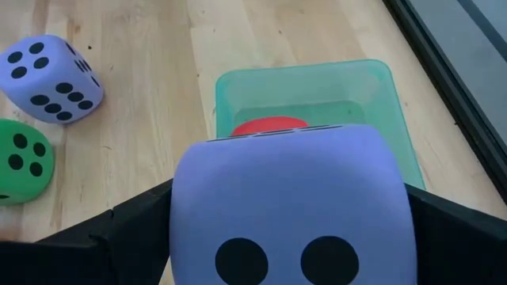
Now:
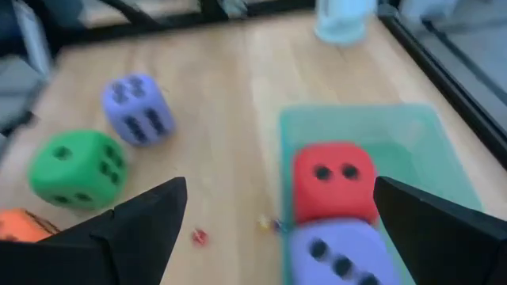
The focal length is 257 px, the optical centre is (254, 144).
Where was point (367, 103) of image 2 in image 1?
[323, 52]
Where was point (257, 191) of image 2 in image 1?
hidden
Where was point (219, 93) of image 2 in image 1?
[155, 48]
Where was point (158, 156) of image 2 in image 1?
[89, 133]
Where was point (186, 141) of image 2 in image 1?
[119, 113]
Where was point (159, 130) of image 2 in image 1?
[81, 102]
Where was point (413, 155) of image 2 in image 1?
[368, 114]
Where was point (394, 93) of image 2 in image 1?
[354, 39]
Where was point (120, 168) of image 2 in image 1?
[42, 155]
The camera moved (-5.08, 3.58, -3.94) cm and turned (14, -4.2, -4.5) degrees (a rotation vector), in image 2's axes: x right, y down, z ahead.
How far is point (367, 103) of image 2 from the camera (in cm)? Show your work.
Same point in image 1: (323, 52)
Lens distortion: small
Without the rotation = (323, 52) rotated by (-14, 4.2, 4.5) degrees = (344, 123)
Disparity in x = 344 - 367 = -23 px
Pixels from centre = 344 - 254 = 90 px
Depth = (focal length * move right - pixels from centre * move ahead) / disparity = (257 * (-5.08) - 90 * (-3.94)) / (-23) = (-1305.56 - (-354.6)) / (-23) = -950.96 / (-23) = 41.3 cm
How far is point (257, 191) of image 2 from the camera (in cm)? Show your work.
Same point in image 1: hidden, so can't triangulate
Depth by eye: about 33.8 cm
